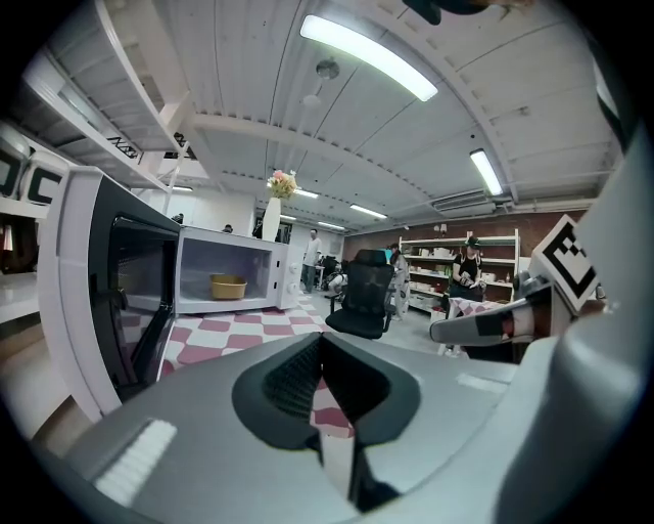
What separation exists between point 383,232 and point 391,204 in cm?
102.5

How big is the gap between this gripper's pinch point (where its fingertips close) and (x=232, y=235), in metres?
0.426

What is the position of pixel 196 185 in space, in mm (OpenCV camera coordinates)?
(-3645, -2109, 3425)

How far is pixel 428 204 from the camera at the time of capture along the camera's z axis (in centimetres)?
318.4

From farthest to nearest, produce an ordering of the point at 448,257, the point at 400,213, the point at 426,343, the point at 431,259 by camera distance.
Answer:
the point at 400,213 → the point at 431,259 → the point at 448,257 → the point at 426,343

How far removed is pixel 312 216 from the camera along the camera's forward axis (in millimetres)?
5043

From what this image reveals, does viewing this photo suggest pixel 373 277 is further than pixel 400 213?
No

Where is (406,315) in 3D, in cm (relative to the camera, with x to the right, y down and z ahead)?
(194.0, 133.4, 327.1)

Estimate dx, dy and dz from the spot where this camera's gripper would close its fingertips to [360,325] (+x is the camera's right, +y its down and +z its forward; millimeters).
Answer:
(305, 524, 1143)

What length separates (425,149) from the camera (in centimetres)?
185.4

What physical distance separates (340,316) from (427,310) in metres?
2.909

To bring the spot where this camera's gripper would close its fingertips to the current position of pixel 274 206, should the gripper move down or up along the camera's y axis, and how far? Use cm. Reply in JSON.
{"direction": "up", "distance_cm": 29.2}

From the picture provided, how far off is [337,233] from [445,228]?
336.0cm

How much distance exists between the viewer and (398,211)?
13.591 feet

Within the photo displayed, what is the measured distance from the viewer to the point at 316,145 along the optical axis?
7.070ft

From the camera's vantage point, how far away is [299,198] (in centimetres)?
454.6

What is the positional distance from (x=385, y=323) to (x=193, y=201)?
5.270 metres

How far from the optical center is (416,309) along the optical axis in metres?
3.852

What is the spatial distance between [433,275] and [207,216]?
6094mm

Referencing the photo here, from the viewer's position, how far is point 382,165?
8.343 ft

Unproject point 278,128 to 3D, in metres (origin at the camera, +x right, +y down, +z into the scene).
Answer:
(-0.696, -2.005, 1.891)

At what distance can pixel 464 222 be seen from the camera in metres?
2.902

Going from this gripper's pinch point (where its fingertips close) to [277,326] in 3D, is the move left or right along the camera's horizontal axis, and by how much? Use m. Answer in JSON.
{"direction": "left", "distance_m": 0.146}

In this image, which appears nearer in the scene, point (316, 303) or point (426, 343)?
point (426, 343)

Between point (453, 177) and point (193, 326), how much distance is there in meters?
3.843

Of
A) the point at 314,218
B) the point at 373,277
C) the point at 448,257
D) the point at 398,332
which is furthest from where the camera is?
the point at 314,218

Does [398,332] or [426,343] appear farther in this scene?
[398,332]
